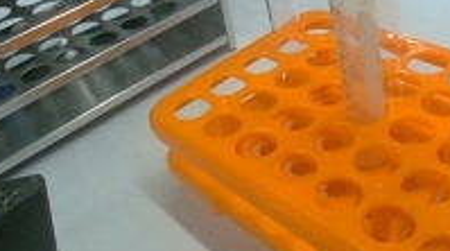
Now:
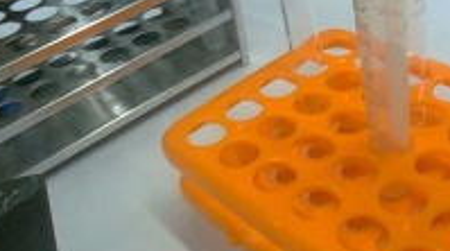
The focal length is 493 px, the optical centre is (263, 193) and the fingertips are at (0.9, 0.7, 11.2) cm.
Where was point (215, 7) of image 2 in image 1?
out of view
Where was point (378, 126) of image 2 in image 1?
[354, 96]
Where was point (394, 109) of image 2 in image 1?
[368, 81]
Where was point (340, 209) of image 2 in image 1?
[318, 173]
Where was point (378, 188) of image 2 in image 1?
[354, 153]
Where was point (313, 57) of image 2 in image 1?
[294, 37]
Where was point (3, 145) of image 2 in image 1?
out of view
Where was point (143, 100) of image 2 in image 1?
[133, 82]
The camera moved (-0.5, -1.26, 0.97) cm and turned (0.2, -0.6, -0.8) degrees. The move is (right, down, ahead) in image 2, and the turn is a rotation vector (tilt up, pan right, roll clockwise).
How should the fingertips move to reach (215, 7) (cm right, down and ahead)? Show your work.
Same point in image 1: out of view, so can't triangulate
Estimated depth ≈ 31.8 cm
Right of the camera = (x - centre x) · depth / focal length = (215 - 263) · 31.8 / 493 = -3.1 cm
Down from the camera = (y - centre y) · depth / focal length = (7 - 193) · 31.8 / 493 = -12.0 cm
From the fingertips = (right, down, depth) - fingertips = (-3.1, -12.0, 31.8) - (0.9, 0.7, 11.2) = (-4.0, -12.7, 20.6) cm
Between the fingers? no
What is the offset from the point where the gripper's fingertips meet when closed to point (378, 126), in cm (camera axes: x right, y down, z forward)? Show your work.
Same point in image 1: (354, 96)
Lens distortion: small
With the camera's turn undone = (354, 96) rotated by (-0.2, 0.6, 0.8) degrees = (361, 99)
Parallax in y = 99 - 126 = -27 px
Pixels from centre = 99 - 193 = -94 px
Depth = (focal length · move down - pixels from centre · move ahead) / parallax = (493 · (-1.26) - (-94) · 0.97) / (-27) = (-621.18 - (-91.18)) / (-27) = -530 / (-27) = 19.6 cm
Right of the camera = (x - centre x) · depth / focal length = (378 - 263) · 19.6 / 493 = 4.6 cm
Down from the camera = (y - centre y) · depth / focal length = (126 - 193) · 19.6 / 493 = -2.7 cm
From the fingertips = (right, down, depth) - fingertips = (4.6, -2.7, 19.6) - (0.9, 0.7, 11.2) = (3.7, -3.4, 8.4) cm
Between the fingers? no
